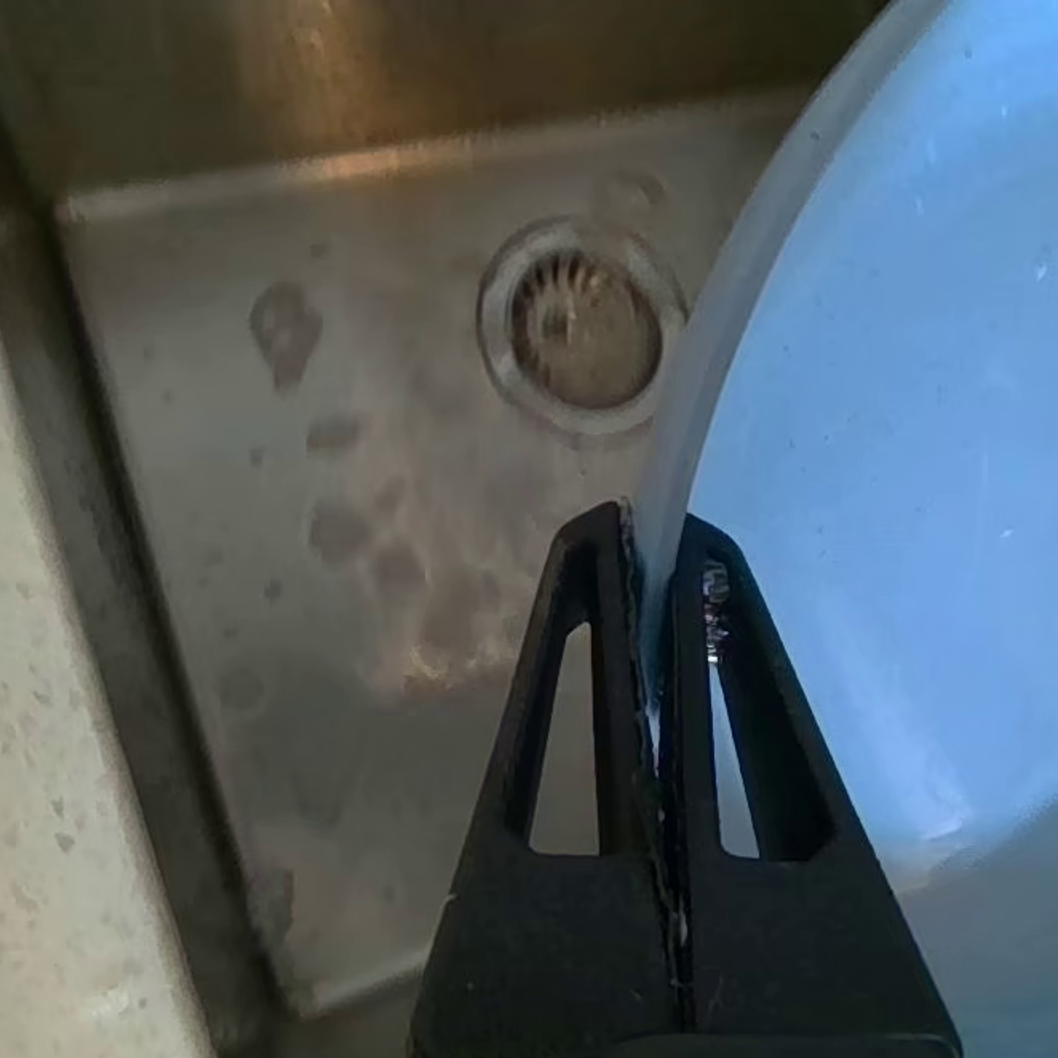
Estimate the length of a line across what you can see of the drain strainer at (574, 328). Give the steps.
Physical size ≈ 11.0 cm
Opposite edges: (544, 418), (608, 227)
Apparent size = √((608 - 544)² + (418 - 227)²) = 201 px
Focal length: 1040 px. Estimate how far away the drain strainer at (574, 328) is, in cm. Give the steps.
Distance from the camera = focal length × physical size / apparent size = 1040 × 11.0 / 201 = 56.9 cm
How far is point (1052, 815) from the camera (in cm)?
21.0
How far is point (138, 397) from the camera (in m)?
0.47
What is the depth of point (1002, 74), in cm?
14.8
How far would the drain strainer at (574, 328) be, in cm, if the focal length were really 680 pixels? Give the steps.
Distance from the camera = focal length × physical size / apparent size = 680 × 11.0 / 201 = 37.2 cm
